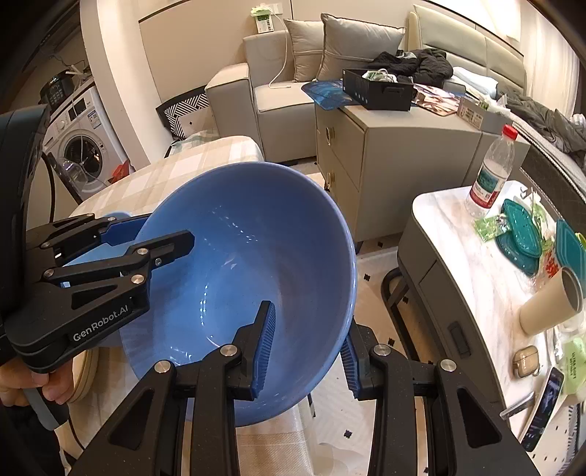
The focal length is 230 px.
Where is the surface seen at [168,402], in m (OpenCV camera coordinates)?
(-0.043, 0.048, 0.050)

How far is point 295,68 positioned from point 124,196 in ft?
4.167

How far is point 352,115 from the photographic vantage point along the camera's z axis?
0.420m

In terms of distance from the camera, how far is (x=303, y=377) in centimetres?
8.7

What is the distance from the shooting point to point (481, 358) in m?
0.258

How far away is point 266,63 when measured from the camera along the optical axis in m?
1.040

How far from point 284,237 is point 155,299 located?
0.116m

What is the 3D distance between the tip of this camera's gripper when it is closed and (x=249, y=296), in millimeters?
67

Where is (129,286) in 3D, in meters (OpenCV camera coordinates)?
(-0.081, 0.016, 0.080)

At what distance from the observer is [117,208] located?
38.7cm

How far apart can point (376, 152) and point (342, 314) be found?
425 mm

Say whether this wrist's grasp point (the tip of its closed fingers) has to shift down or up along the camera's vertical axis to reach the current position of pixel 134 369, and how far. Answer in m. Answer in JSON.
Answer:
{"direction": "down", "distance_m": 0.039}

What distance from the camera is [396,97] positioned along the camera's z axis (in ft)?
1.299

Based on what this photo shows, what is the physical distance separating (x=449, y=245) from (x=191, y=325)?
1.411 ft

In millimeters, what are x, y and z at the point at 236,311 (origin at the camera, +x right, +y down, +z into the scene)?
(-56, 48, 175)

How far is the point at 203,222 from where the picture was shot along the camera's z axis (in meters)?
0.175

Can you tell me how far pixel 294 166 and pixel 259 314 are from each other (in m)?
1.118

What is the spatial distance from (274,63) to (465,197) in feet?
4.497

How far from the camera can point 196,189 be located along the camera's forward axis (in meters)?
0.163

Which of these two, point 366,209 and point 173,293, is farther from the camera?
point 366,209

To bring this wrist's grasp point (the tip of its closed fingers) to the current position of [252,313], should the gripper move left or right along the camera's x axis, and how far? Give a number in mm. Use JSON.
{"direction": "left", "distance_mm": 42}

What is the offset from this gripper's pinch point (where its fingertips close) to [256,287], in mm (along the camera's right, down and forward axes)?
(-40, -8, 51)

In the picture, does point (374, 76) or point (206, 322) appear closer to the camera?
point (206, 322)

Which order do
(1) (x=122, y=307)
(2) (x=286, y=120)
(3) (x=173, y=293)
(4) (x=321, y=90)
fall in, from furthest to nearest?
(2) (x=286, y=120), (4) (x=321, y=90), (3) (x=173, y=293), (1) (x=122, y=307)

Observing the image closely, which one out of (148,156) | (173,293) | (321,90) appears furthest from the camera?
(148,156)

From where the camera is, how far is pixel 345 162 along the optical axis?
1.831ft

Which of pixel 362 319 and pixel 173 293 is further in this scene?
pixel 362 319
